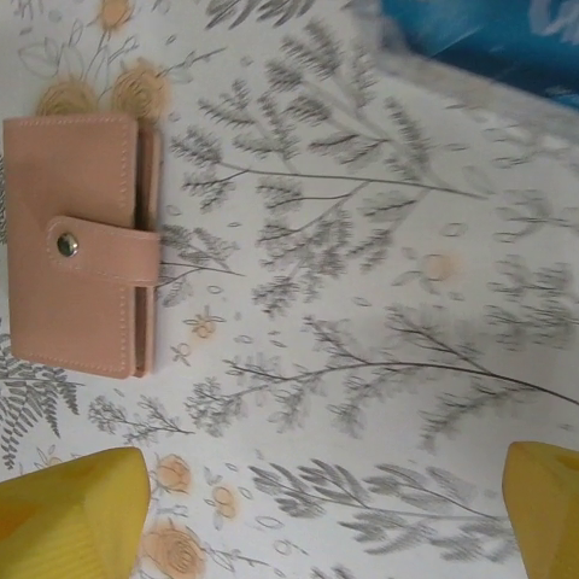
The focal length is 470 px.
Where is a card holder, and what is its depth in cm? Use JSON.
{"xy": [80, 171], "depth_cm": 18.4}
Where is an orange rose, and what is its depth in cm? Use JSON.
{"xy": [174, 473], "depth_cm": 20.7}
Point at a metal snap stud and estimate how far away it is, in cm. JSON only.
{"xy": [66, 241], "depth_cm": 18.4}
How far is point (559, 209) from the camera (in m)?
0.14
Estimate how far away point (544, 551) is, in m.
0.08
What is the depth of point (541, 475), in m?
0.08
